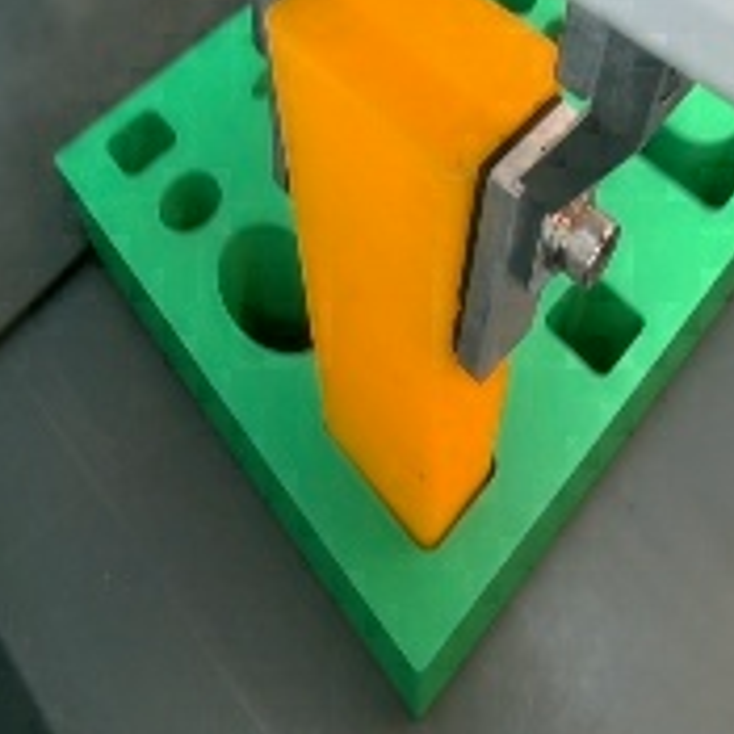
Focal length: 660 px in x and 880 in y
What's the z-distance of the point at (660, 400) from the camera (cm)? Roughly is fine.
Roughly 28 centimeters.

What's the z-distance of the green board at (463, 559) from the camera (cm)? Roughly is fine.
Roughly 20 centimeters.

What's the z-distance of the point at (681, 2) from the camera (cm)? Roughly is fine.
Roughly 7 centimeters.

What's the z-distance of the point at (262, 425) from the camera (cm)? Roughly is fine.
Roughly 23 centimeters.

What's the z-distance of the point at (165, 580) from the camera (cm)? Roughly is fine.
Roughly 26 centimeters.

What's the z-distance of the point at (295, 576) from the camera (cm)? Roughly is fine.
Roughly 25 centimeters.

